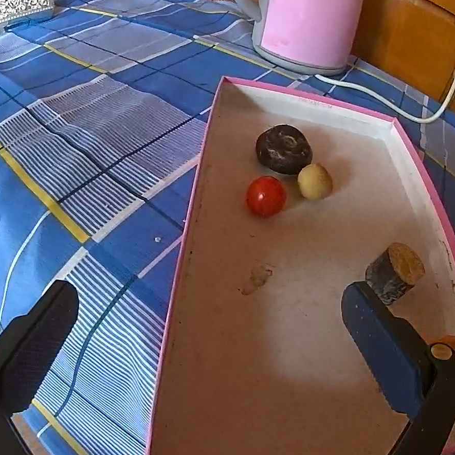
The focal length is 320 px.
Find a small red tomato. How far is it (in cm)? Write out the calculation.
Position in the image: (266, 196)
Edge pixels: (263, 218), (268, 175)
Size in the image = √((268 − 263)² + (218 − 175)²) = 43 px
Real size ≈ 2.7 cm
Depth = focal length × real size / size in the image = 320 × 2.7 / 43 = 20.1 cm
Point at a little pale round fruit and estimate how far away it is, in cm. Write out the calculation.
Position in the image: (314, 181)
Edge pixels: (308, 164), (320, 199)
Size in the image = √((320 − 308)² + (199 − 164)²) = 37 px
Real size ≈ 2.6 cm
Depth = focal length × real size / size in the image = 320 × 2.6 / 37 = 22.5 cm
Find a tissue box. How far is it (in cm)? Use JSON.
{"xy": [10, 3], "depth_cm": 41.9}
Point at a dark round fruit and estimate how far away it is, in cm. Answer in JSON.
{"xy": [284, 148], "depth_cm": 22.7}
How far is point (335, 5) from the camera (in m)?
0.326
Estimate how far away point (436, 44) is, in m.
0.394
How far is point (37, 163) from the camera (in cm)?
22.0
